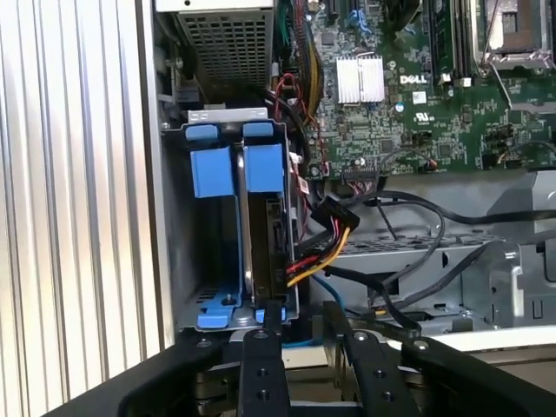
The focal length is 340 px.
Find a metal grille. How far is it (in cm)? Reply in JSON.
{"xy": [232, 43], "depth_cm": 21.7}
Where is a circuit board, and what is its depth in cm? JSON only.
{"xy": [460, 121], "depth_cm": 33.8}
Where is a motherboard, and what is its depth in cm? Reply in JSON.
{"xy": [443, 95], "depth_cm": 33.6}
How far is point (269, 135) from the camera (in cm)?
19.0
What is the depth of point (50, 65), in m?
0.338
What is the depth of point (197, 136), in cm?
18.7
